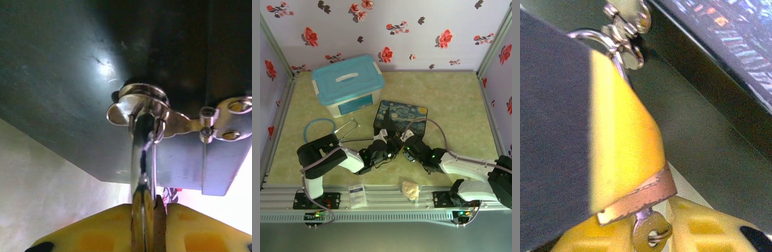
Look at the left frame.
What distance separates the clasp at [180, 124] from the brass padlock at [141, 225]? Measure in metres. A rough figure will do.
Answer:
approximately 0.04 metres
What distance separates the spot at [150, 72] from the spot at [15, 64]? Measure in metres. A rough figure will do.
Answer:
approximately 0.04 metres
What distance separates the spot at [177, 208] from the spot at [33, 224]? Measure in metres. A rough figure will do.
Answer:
approximately 0.10 metres
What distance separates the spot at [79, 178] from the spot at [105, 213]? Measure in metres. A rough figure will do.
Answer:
approximately 0.11 metres
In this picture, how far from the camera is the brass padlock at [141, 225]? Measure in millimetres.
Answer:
approximately 67 millimetres
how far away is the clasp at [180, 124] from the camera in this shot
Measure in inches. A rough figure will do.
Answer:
approximately 3 inches
